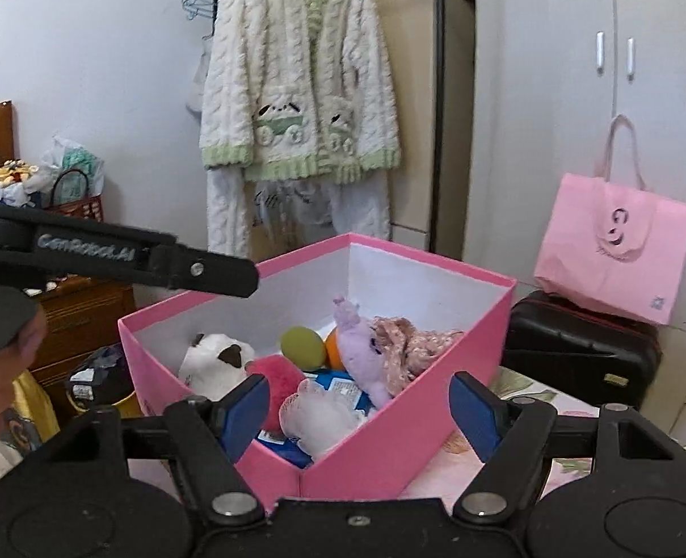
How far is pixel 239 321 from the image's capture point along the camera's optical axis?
1.274ft

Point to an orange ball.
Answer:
[333,343]

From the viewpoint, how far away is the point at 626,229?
724 millimetres

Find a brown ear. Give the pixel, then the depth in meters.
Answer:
(232, 355), 0.322 meters

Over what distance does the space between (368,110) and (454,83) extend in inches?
11.80

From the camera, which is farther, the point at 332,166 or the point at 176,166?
the point at 176,166

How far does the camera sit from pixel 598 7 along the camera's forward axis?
2.207 feet

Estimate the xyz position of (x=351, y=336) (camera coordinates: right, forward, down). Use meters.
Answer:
(0.007, 0.353, 0.049)

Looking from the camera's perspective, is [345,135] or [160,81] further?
[160,81]

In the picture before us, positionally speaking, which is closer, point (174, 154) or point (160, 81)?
point (160, 81)

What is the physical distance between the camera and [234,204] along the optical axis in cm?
105.0

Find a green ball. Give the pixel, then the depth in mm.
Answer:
[303,347], 390 mm

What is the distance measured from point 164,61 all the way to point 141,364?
1.403 metres

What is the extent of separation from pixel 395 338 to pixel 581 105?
0.811 meters

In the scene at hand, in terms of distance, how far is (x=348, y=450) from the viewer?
0.642 feet

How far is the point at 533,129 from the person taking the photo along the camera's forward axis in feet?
2.900

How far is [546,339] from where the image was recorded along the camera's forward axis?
2.597 ft

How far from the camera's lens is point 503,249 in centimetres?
102.8

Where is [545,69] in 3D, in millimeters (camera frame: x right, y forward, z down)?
(467, 816, -492)

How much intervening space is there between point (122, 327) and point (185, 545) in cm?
27.8
